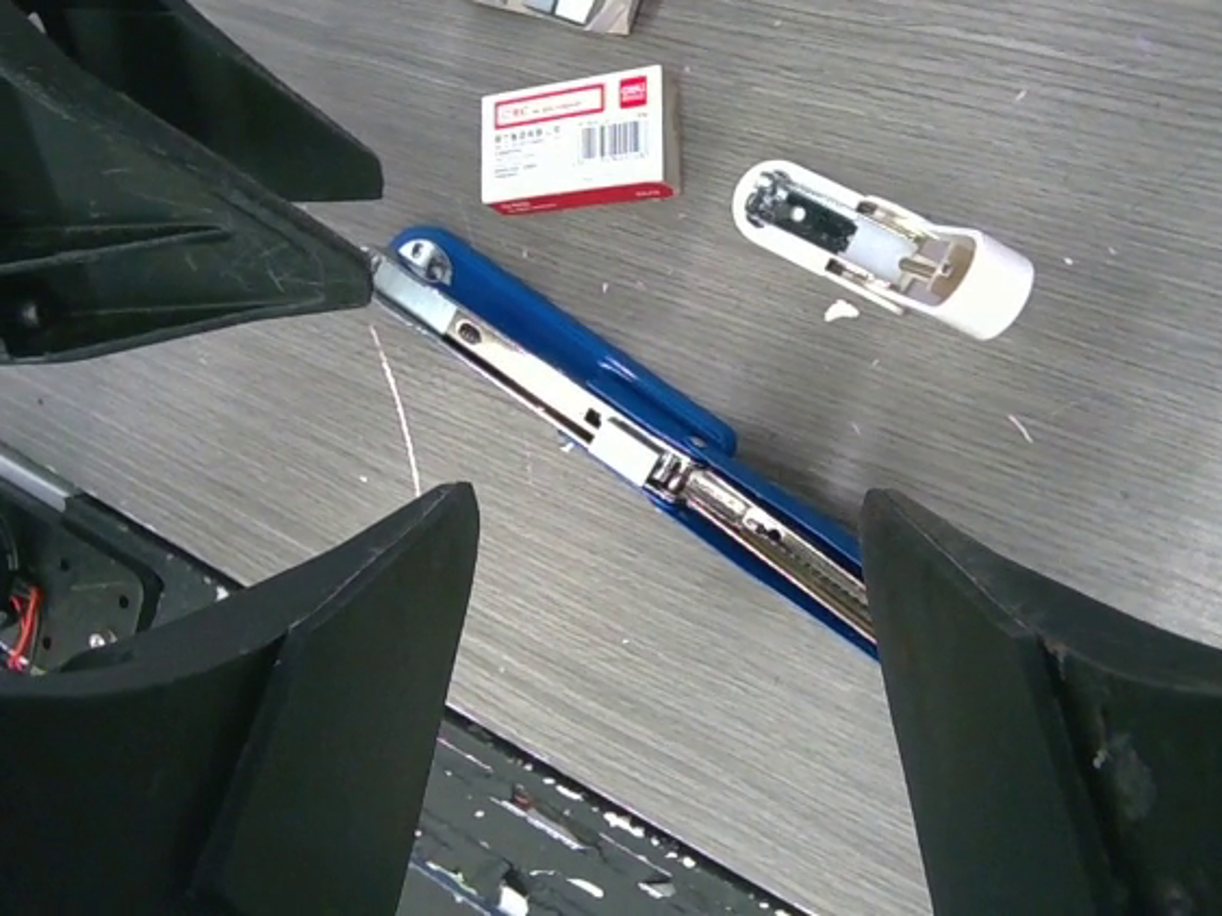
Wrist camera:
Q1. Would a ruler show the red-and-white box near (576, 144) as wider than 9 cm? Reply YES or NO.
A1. NO

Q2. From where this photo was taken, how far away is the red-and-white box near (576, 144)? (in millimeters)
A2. It's about 282 mm away.

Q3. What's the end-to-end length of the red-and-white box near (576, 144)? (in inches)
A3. close to 2.7 in

